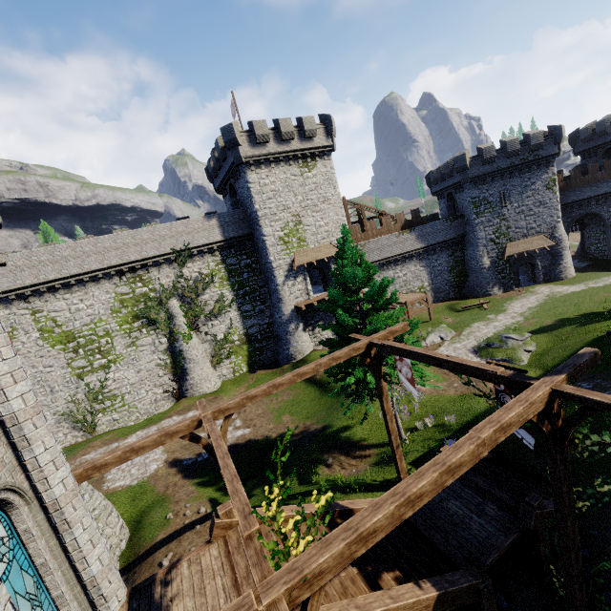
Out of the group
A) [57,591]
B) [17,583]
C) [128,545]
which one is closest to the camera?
[17,583]

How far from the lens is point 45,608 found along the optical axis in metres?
5.55

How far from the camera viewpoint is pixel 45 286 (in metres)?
24.3

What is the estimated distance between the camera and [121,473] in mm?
19547

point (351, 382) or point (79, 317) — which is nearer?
point (351, 382)

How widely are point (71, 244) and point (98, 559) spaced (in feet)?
83.9

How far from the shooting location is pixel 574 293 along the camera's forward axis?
103ft

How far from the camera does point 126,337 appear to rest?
89.6ft

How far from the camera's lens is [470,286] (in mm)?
38750

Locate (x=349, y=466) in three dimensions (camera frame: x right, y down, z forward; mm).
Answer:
(2182, 7907, 15016)

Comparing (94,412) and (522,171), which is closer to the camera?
(94,412)

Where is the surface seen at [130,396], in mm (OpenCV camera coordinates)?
(-15877, 8263, 27688)

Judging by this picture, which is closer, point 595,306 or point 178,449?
point 178,449

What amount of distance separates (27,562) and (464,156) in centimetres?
4245

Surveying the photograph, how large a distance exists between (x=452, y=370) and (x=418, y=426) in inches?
387

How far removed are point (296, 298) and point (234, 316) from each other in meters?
6.65

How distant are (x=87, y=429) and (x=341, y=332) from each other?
83.2 feet

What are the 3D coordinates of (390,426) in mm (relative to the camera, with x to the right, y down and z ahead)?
(3306, 4673, 11820)

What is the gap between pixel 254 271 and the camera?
32.0m

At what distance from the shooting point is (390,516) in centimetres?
430

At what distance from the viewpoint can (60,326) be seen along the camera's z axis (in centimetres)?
2523

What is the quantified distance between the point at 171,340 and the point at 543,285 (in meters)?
41.8

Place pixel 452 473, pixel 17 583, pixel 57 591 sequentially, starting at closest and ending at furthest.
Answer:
1. pixel 452 473
2. pixel 17 583
3. pixel 57 591
